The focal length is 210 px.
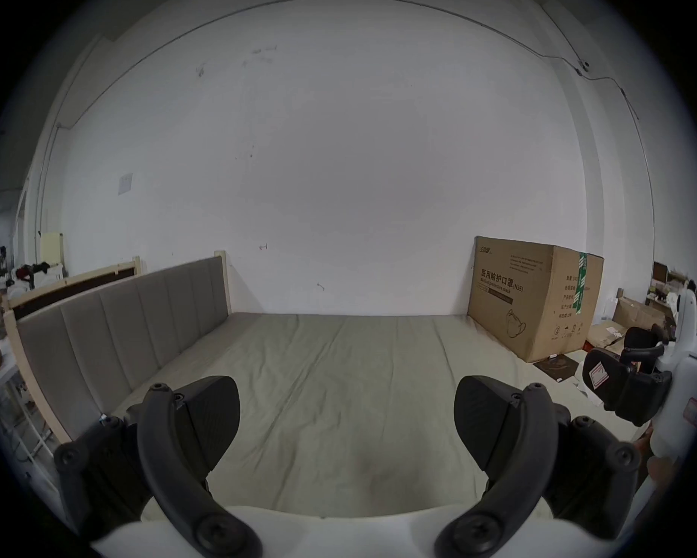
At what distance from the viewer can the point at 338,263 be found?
1.17 metres

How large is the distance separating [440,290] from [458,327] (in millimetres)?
263

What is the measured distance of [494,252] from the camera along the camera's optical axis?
97.3 centimetres

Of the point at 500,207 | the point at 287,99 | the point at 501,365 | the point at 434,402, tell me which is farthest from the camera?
the point at 500,207

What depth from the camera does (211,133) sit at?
38.37 inches

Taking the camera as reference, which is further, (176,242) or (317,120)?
(176,242)

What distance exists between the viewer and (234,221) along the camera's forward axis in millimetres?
1111

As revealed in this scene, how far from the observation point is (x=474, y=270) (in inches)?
46.35

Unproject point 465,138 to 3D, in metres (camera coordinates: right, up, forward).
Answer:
(0.715, 0.861, 1.003)

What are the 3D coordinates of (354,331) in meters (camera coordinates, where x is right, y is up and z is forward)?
(0.031, -0.250, 1.008)

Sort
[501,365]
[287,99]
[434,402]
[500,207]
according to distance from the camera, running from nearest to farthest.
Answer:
[434,402], [501,365], [287,99], [500,207]

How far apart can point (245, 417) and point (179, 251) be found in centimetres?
122.8

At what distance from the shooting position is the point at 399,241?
3.780 ft

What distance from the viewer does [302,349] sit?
2.717 ft

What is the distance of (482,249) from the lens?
108.9cm

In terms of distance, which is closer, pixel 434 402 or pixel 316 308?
pixel 434 402

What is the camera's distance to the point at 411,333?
98.6 cm

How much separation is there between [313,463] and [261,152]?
138.3 centimetres

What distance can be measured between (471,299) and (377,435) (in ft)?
3.52

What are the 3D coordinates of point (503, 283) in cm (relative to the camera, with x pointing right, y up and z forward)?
(77.3, -1.9, 89.2)

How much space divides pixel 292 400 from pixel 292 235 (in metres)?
0.85

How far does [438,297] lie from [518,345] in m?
0.57

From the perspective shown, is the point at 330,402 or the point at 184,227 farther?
the point at 184,227
